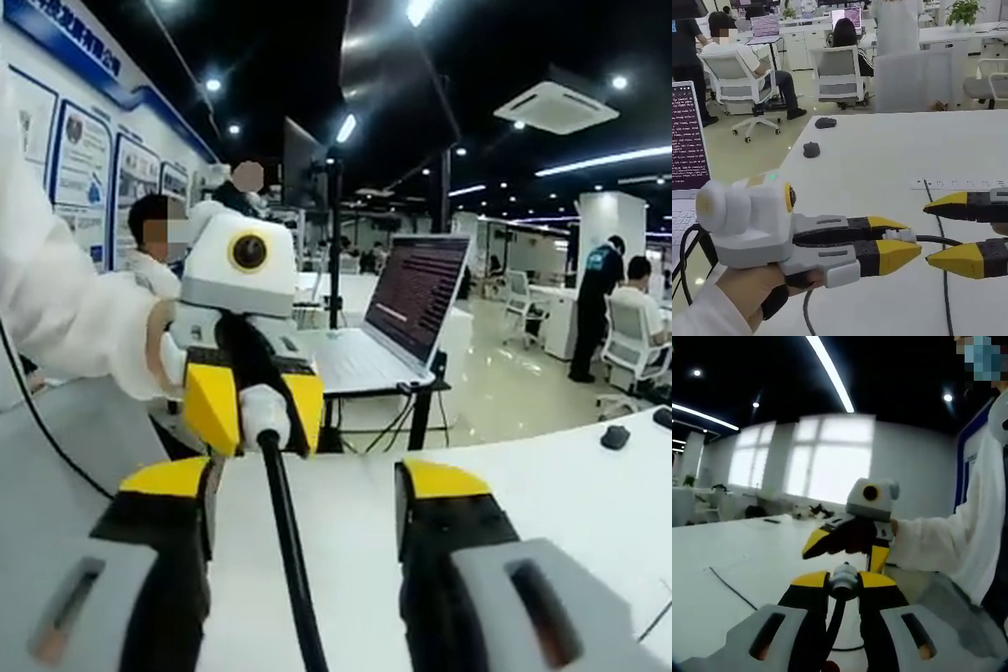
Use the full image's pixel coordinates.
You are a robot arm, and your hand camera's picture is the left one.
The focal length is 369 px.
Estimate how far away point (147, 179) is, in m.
2.978
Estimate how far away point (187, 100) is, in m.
3.502
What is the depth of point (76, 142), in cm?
182.8
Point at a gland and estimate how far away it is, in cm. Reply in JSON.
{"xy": [265, 416], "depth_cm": 14.0}
